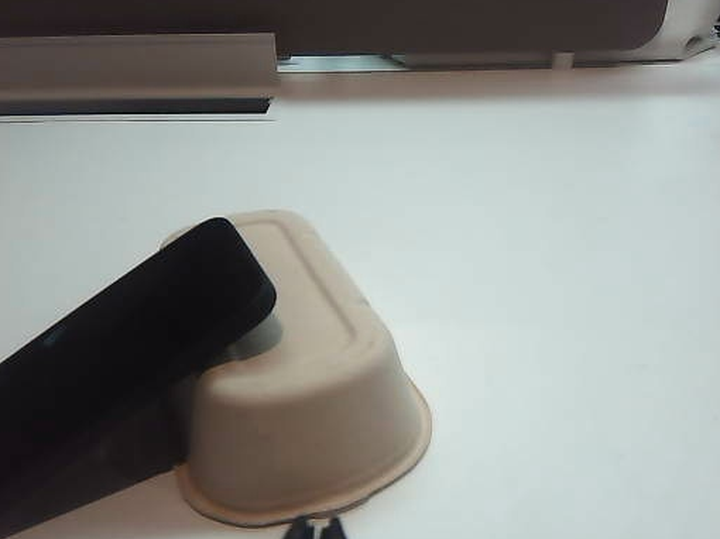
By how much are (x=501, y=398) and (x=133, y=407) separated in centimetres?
16.4

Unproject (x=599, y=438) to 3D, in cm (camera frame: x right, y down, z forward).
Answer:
(10.6, 7.5, 27.9)

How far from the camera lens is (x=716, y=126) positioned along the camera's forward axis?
595 mm

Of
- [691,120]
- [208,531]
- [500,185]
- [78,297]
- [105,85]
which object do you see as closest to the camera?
[208,531]

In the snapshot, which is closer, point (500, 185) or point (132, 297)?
point (132, 297)

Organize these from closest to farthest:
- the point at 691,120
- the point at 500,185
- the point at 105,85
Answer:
the point at 500,185 < the point at 691,120 < the point at 105,85

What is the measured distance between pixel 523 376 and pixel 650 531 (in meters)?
0.09

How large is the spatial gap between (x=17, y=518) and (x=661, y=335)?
1.023 feet

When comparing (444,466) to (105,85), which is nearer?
(444,466)

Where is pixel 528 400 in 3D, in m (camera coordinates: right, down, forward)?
(0.080, 0.062, 0.300)

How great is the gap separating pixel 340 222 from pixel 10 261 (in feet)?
0.71

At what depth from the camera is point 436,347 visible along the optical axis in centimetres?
33.6

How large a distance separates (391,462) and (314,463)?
0.04 m

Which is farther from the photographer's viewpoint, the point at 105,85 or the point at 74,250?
the point at 105,85

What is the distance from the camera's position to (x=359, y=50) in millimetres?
739

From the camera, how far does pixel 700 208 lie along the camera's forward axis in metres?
0.46

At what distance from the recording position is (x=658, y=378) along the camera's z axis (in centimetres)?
31.0

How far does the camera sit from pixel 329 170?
0.54m

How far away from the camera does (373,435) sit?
0.837 ft

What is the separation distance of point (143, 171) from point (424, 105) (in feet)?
0.95

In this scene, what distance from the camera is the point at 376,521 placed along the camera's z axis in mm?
247

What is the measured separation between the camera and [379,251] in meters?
0.42

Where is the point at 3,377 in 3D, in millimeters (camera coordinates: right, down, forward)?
(-155, 47, 283)
